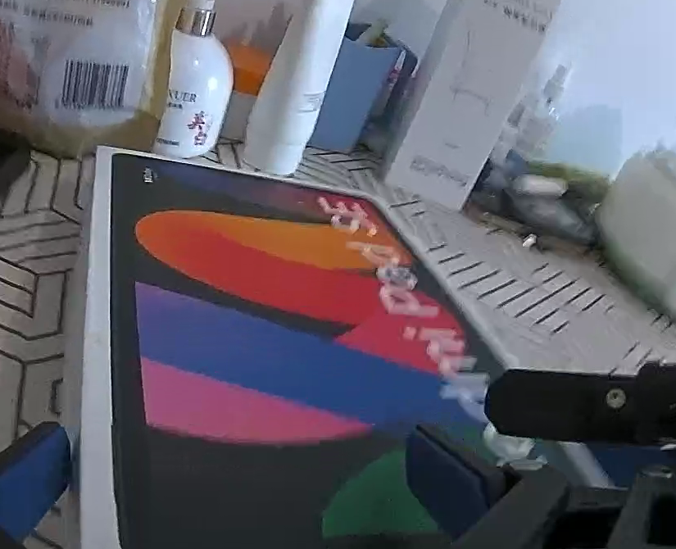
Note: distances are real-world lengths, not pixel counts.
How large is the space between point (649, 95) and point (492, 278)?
1.245 feet

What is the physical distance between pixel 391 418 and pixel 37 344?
6.27 inches

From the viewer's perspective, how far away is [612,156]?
67.2 cm

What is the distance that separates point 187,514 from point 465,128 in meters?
0.409

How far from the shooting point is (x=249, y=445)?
150 mm

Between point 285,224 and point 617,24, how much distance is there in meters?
0.509

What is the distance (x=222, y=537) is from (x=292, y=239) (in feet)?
0.515

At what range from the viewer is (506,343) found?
0.386 metres

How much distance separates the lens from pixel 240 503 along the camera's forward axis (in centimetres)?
13.1

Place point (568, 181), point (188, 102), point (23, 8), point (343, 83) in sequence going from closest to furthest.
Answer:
point (23, 8)
point (188, 102)
point (343, 83)
point (568, 181)

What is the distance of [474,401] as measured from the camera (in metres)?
0.199

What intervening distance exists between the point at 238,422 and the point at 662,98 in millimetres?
689

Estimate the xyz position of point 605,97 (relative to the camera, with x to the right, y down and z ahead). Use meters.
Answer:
(0.306, -0.196, 0.623)

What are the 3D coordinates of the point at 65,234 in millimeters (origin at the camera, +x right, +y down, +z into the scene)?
(-145, -22, 303)

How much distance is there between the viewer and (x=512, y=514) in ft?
0.273

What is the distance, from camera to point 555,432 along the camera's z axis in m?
0.151

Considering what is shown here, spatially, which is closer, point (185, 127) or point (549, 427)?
point (549, 427)

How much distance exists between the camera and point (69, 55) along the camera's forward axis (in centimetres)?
31.2

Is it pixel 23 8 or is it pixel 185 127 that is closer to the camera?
pixel 23 8

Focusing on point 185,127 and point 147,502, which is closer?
point 147,502

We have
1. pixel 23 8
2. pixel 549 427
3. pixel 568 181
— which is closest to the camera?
pixel 549 427

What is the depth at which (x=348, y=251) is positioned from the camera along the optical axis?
26.9 cm

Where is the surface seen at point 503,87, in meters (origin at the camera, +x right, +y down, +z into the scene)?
(0.132, -0.144, 0.449)
